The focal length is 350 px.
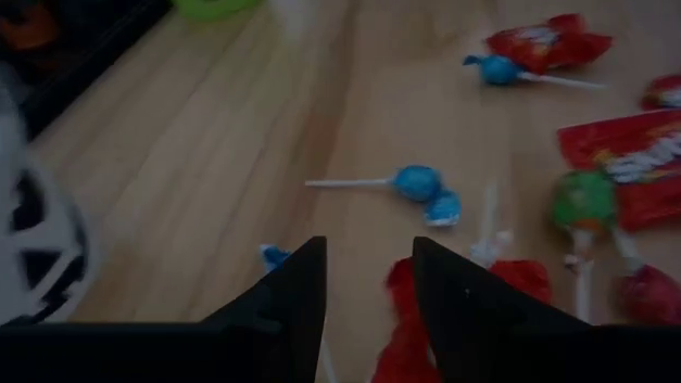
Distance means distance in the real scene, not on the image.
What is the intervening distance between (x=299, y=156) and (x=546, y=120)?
0.160 metres

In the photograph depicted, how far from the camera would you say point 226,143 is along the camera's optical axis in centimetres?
25.9

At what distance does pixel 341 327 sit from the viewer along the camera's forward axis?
15.9 centimetres

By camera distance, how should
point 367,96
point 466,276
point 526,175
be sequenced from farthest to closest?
point 367,96
point 526,175
point 466,276

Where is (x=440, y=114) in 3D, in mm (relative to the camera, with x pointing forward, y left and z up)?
(240, -68, 53)

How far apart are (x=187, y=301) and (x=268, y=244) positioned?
0.050 metres

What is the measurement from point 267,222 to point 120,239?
0.095 meters

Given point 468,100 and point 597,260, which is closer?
point 597,260

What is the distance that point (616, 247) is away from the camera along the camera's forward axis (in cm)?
16.1

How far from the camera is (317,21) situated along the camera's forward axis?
1.194ft

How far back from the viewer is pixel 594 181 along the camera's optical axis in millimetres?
158

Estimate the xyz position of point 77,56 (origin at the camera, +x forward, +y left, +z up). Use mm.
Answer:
(362, 272, 139)

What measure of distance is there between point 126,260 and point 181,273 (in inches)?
1.58

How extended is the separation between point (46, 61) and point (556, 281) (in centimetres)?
291.5

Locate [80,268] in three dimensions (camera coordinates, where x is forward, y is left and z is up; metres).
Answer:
(0.190, 0.141, -0.042)

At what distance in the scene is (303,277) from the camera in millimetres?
76

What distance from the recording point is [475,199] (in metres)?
0.191

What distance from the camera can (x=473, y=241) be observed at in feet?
0.574

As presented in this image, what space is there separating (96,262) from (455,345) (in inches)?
8.25

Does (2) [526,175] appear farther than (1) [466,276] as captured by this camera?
Yes

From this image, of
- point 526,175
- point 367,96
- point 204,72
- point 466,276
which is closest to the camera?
point 466,276

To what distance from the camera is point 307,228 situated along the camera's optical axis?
19.7 centimetres

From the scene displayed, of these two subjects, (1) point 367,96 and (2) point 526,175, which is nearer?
(2) point 526,175
